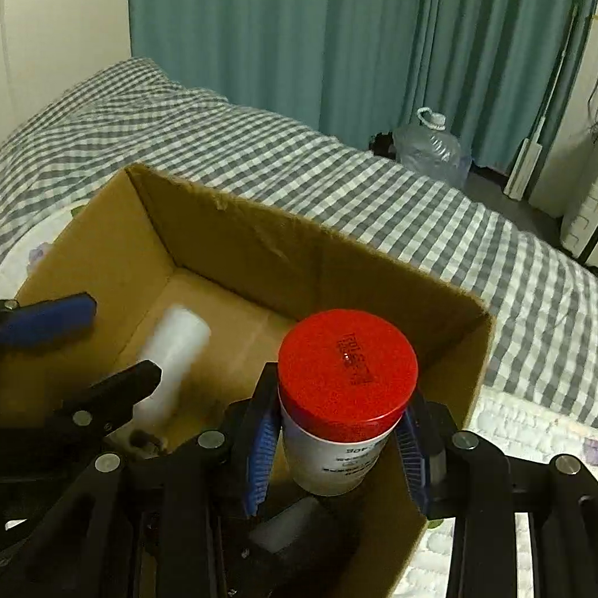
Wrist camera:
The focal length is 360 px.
Who's farther from the camera here, the grey checked bedspread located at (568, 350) or the red lid? Answer: grey checked bedspread
how wide would u say the red lid is
Give it in millimetres. Digits only. Answer: 35
